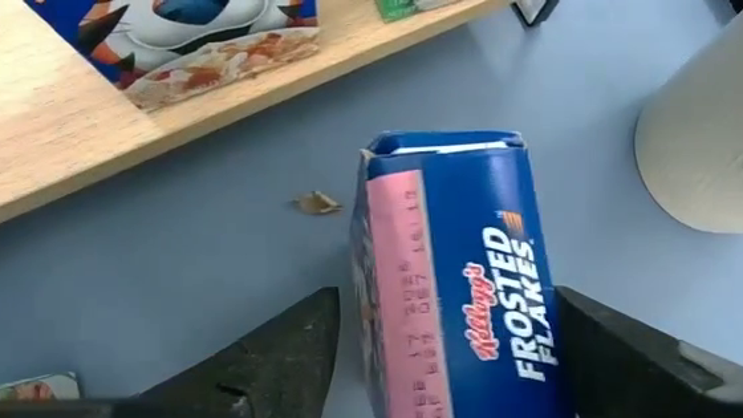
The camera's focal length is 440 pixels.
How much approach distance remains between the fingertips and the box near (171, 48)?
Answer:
5.4cm
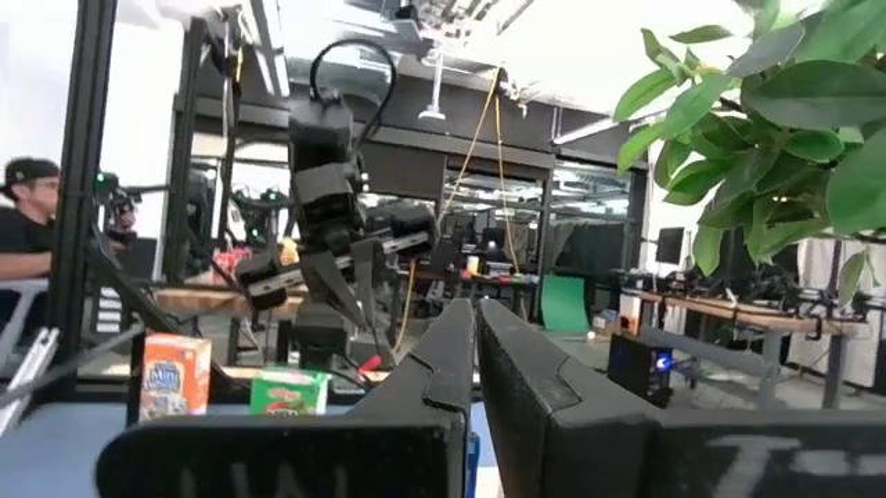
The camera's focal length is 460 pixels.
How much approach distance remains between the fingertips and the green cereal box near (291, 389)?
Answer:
30.3cm
